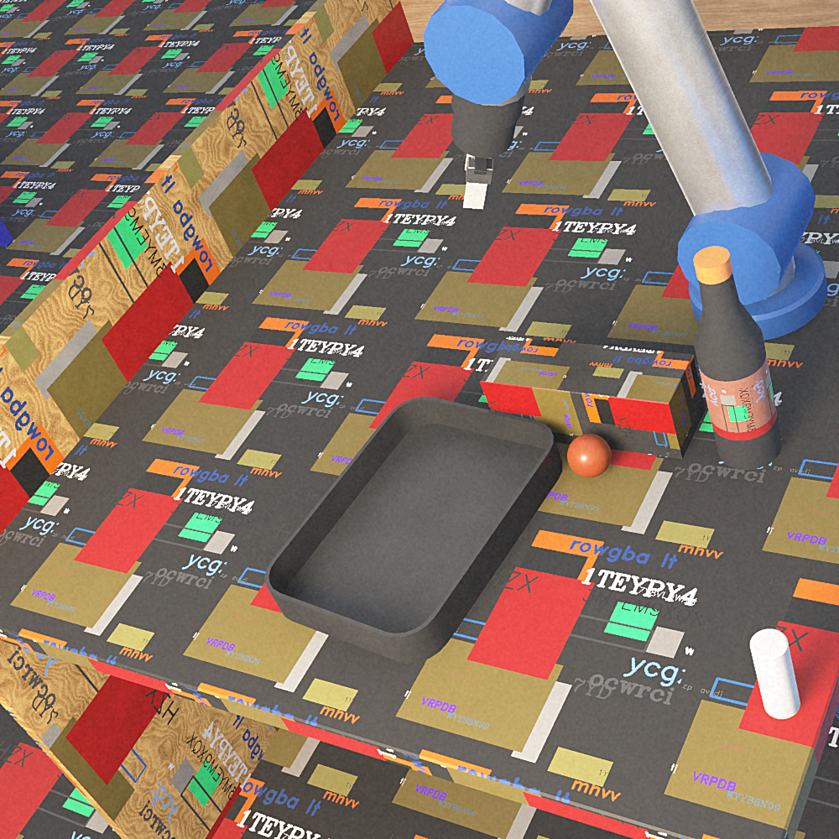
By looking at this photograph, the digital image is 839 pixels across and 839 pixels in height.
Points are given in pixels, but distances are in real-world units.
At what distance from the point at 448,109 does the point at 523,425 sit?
0.745 m

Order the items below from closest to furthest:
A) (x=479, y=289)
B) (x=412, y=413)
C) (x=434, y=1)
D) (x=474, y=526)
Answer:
1. (x=474, y=526)
2. (x=412, y=413)
3. (x=479, y=289)
4. (x=434, y=1)

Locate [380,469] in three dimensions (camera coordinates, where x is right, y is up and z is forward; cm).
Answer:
(-4.1, -5.3, 138.3)

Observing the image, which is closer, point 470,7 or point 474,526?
point 470,7

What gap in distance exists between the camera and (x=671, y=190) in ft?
5.209

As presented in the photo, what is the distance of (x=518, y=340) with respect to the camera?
4.427ft

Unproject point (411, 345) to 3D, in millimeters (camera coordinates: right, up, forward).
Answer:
(-9, 87, 1526)

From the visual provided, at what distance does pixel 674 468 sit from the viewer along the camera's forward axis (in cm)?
125.9

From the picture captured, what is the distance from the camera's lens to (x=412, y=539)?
1.295 metres

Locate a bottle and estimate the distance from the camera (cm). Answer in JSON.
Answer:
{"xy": [734, 368], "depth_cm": 114.4}

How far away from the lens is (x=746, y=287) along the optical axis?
1.312 meters

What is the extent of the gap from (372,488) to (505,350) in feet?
0.655

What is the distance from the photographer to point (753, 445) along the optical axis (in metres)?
1.206

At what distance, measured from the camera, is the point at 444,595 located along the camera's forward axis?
1229mm

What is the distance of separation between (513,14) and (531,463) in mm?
434

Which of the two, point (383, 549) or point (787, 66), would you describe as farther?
point (787, 66)

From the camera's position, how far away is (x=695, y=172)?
4.138ft

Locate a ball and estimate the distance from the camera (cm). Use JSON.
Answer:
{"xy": [589, 455], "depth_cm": 125.5}

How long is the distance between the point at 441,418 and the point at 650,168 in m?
0.476
